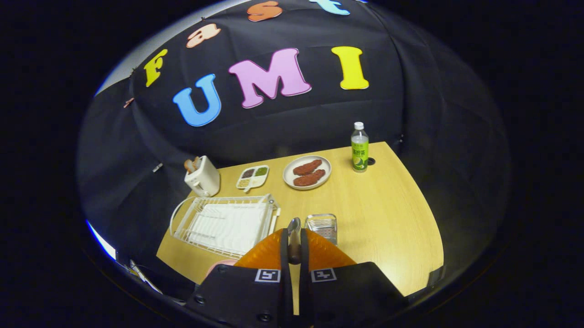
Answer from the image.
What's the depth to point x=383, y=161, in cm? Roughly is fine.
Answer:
About 54 cm.
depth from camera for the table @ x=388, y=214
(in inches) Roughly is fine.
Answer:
The camera is 14 in from the table @ x=388, y=214.
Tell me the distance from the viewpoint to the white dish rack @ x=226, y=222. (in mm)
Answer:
Estimated at 485 mm.
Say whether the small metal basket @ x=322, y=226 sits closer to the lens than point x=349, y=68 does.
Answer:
yep
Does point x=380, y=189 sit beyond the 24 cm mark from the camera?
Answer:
yep
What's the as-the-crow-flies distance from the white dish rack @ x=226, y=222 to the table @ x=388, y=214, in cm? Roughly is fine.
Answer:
Roughly 55 cm.
